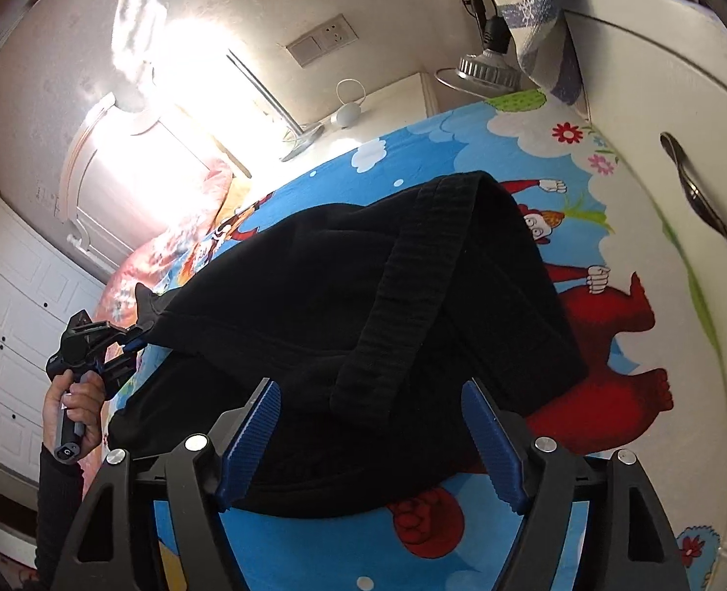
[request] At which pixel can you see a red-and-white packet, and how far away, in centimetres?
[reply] There isn't a red-and-white packet in this view.
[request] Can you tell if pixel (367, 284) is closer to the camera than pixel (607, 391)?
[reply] No.
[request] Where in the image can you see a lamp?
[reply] (487, 65)
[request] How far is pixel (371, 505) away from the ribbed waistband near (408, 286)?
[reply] Close to 14.3cm.
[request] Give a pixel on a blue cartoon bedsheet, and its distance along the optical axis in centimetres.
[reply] (418, 560), 12.7cm
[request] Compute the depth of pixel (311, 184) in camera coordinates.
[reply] About 43.3cm.
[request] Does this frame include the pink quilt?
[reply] Yes.
